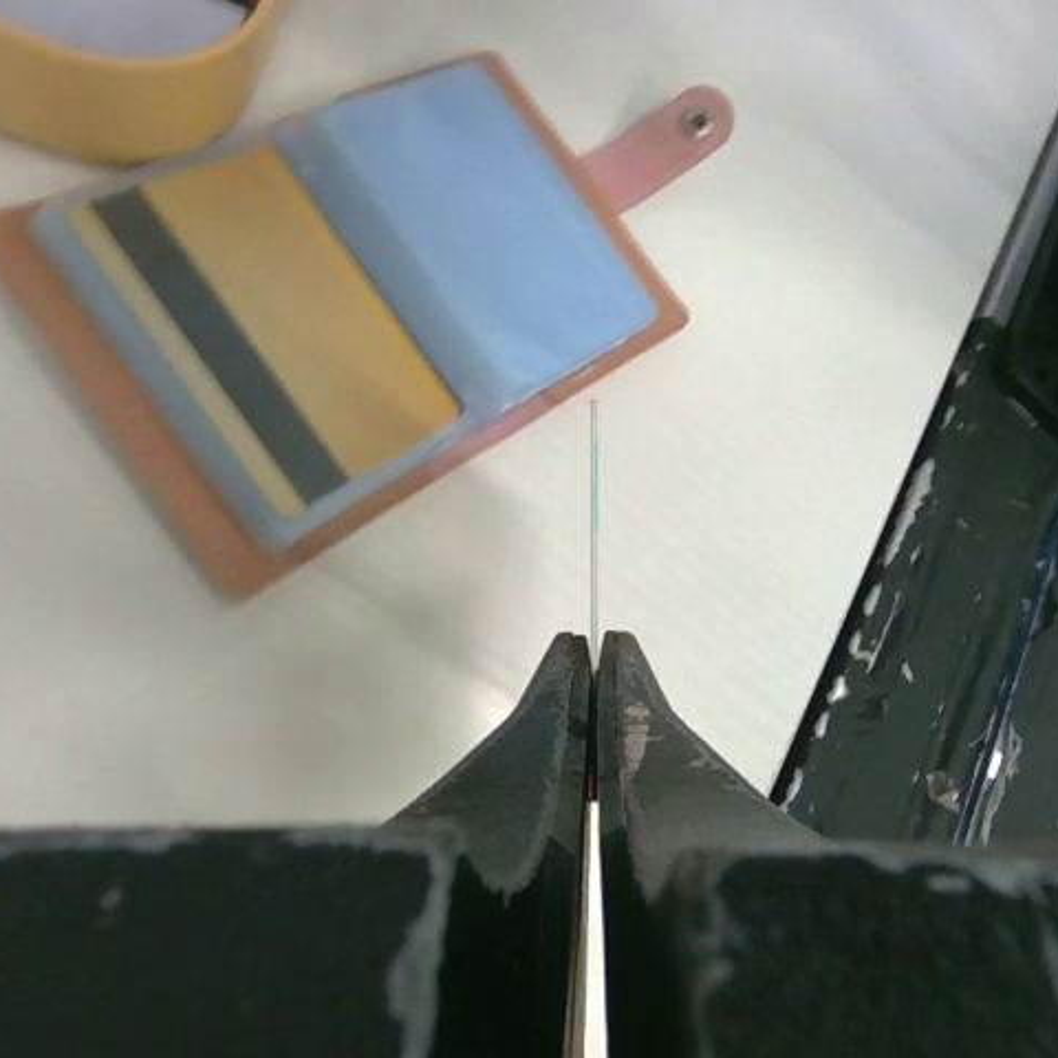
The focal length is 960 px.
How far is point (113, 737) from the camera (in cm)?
19.8
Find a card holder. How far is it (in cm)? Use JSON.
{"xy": [329, 296], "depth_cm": 23.6}
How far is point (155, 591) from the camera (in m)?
0.209
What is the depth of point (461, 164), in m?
0.267
